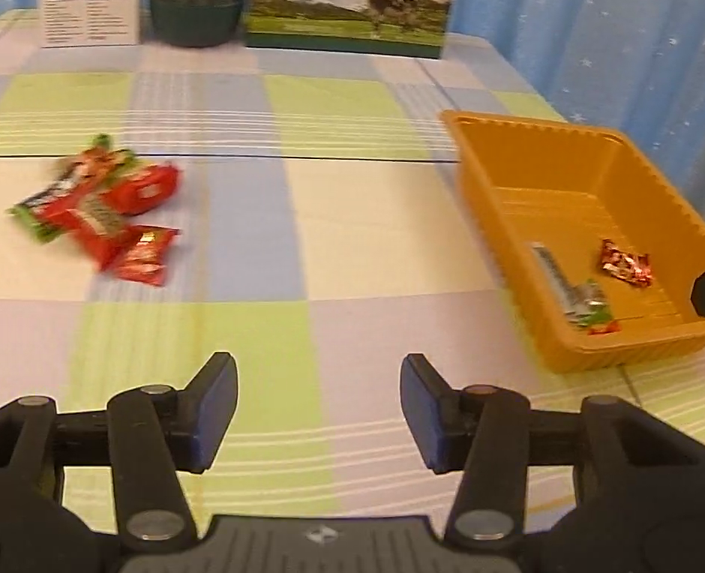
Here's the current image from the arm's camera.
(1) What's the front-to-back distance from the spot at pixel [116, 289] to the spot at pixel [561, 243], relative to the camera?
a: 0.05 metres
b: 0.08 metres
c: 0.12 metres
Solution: c
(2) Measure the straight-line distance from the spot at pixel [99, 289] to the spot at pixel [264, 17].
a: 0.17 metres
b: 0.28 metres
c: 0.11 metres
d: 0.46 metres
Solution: d
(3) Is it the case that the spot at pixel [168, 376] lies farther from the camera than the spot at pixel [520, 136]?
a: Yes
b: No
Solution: b
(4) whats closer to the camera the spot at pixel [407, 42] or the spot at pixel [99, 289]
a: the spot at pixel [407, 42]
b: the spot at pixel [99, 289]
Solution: b
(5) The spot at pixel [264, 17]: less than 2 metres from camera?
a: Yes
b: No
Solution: a
